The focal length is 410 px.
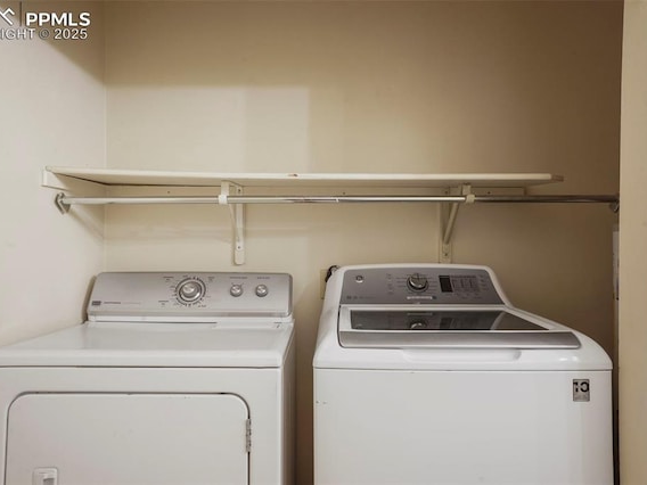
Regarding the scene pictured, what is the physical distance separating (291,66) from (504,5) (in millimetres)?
912

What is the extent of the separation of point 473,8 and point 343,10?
53 cm

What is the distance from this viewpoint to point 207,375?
99cm

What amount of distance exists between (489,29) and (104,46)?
1.59 metres

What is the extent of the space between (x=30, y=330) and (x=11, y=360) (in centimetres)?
28

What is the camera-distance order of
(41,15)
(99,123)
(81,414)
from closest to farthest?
1. (81,414)
2. (41,15)
3. (99,123)

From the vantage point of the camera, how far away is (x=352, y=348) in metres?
1.01

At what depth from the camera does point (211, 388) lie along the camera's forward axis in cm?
98

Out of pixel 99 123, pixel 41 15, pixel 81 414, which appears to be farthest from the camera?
pixel 99 123

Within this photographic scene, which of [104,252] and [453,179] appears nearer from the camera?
[453,179]

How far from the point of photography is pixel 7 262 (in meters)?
1.13

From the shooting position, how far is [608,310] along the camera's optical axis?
170 cm

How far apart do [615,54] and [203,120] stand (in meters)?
1.71

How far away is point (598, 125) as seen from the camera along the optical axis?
5.57 feet

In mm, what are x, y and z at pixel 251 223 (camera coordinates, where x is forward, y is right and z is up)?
(1684, -300, 78)

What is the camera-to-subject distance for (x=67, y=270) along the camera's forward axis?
1411 mm

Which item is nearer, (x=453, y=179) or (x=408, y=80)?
(x=453, y=179)

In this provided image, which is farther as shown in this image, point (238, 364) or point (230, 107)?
point (230, 107)

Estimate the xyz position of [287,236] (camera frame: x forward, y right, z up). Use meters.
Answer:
(1.69, -0.15, 0.03)

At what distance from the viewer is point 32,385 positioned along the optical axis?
970 millimetres

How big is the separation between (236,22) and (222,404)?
1498 millimetres

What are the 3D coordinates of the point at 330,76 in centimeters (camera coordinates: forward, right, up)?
(169, 3, 68)

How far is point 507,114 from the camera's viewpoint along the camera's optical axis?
170 centimetres
